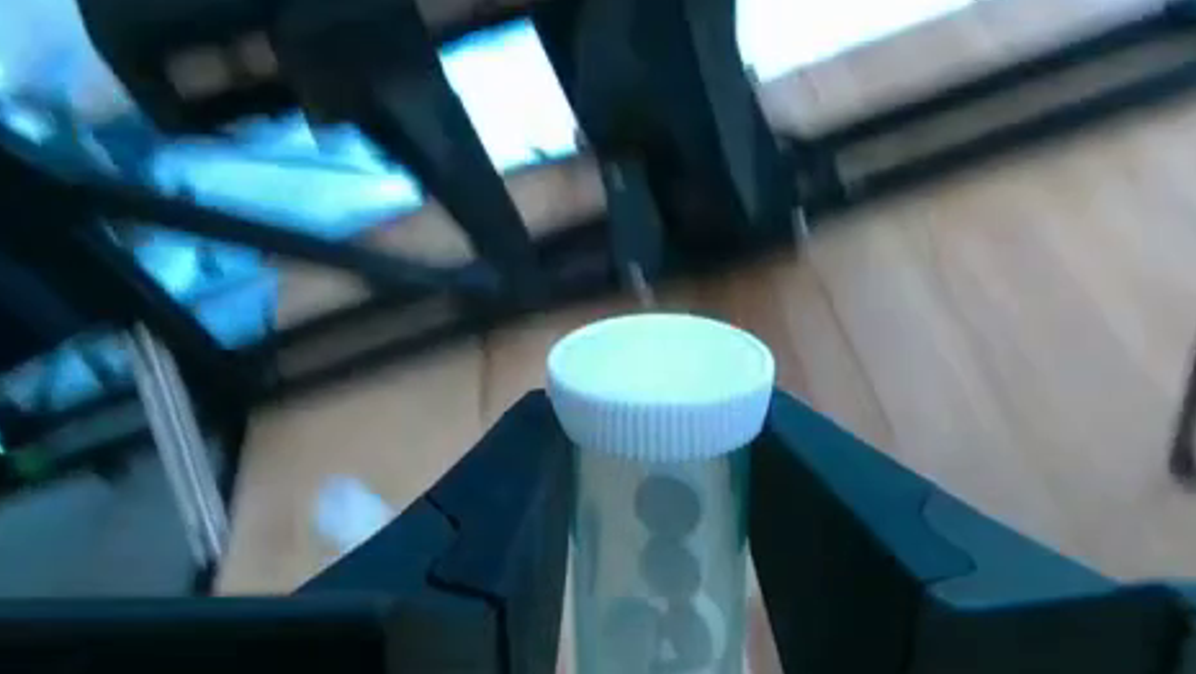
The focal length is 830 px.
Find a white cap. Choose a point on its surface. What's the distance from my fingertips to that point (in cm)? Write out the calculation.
Where the fingertips would meet: at (662, 421), depth ≈ 10.9 cm
White cap: at (659, 376), depth ≈ 9.4 cm
Forward = object depth − fingertip depth = 9.4 − 10.9 = -1.5 cm
Right of the fingertips ≈ -0.2 cm
Down from the fingertips ≈ -0.8 cm
Total distance = √(forward² + right² + down²) = √((-1.5)² + (-0.2)² + (-0.8)²) = 1.7 cm
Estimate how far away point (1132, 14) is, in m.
0.538
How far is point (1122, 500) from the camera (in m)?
0.371
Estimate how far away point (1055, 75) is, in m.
0.541
